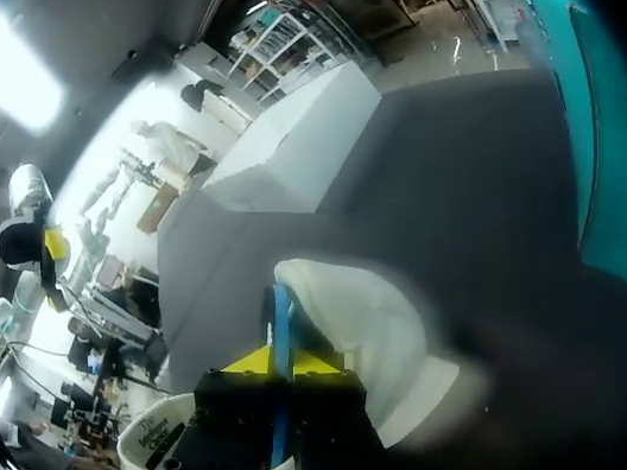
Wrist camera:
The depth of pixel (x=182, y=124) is 3.8 m.
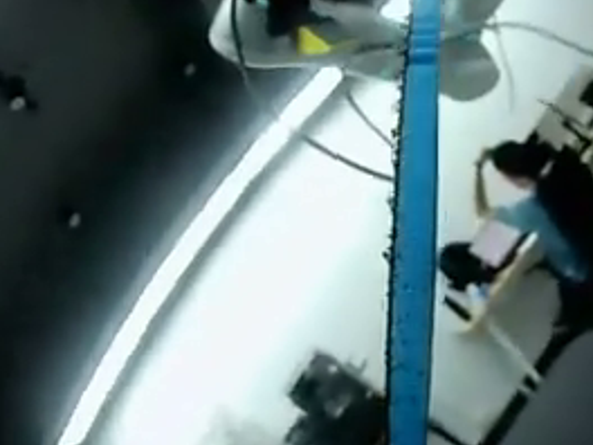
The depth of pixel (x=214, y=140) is 3.4 m.
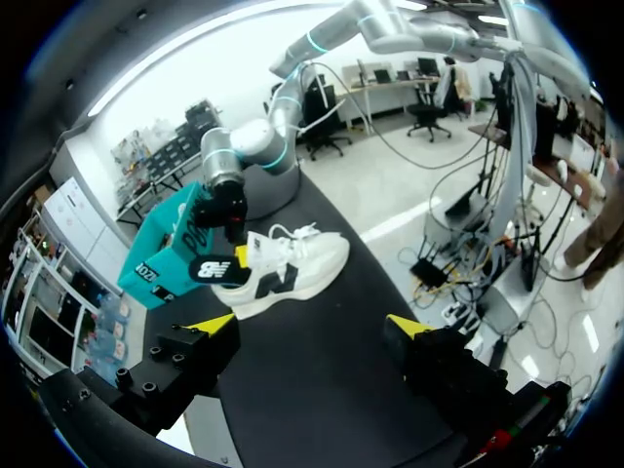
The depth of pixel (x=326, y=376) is 0.3 m.
